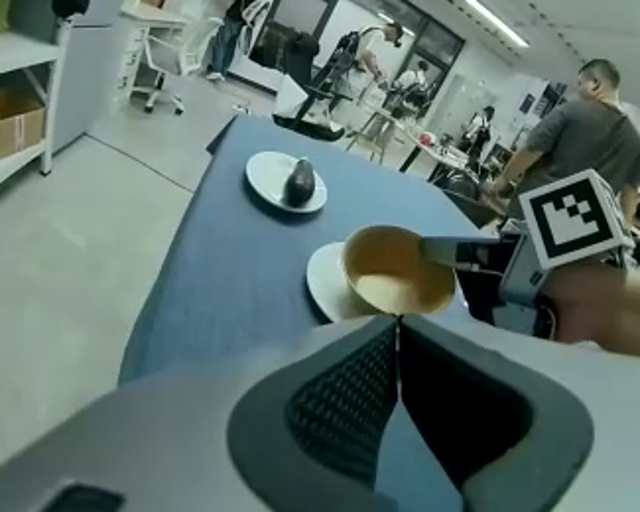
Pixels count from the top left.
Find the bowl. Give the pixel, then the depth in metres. (394,270), 0.32 meters
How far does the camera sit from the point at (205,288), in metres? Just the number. 0.26
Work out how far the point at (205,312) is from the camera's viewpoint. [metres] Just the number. 0.24
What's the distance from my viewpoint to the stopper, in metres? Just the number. No stopper in view
